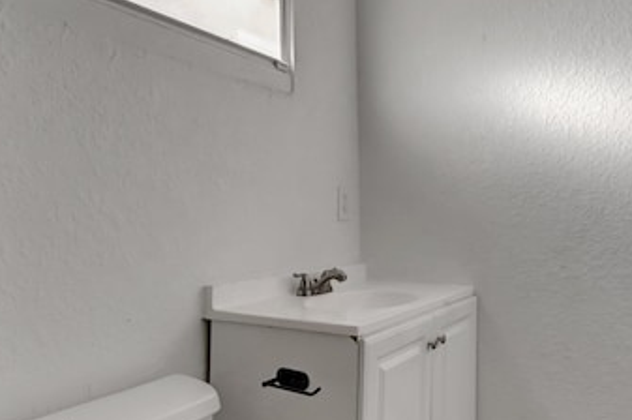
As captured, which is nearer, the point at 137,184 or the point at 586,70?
the point at 137,184

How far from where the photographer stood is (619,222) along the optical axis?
66.8 inches

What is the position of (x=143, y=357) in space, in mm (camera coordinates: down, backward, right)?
(359, -1477, -403)

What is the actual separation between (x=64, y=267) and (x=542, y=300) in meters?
1.41

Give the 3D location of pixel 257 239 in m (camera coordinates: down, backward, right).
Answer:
(0.09, -1.81, -0.17)

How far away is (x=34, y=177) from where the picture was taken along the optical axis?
128cm

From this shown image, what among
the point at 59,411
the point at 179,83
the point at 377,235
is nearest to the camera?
the point at 59,411

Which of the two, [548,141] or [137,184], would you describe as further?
[548,141]

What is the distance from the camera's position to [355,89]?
2292 millimetres

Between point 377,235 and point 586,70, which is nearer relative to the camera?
point 586,70

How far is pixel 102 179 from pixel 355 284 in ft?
3.45

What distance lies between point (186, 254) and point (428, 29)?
4.04 ft

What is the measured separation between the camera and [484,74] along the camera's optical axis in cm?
198

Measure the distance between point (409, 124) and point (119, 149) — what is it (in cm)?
110

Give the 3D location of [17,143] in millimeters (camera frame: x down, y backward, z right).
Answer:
(-131, -1260, -575)

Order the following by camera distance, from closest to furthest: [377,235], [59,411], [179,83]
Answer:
[59,411]
[179,83]
[377,235]

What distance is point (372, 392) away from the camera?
1.39m

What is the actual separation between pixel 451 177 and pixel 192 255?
97 cm

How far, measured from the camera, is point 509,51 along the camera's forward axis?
76.0 inches

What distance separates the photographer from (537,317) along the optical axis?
6.07ft

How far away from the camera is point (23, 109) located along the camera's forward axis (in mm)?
1270

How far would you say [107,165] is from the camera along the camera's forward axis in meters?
1.42

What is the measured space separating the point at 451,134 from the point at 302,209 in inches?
24.1
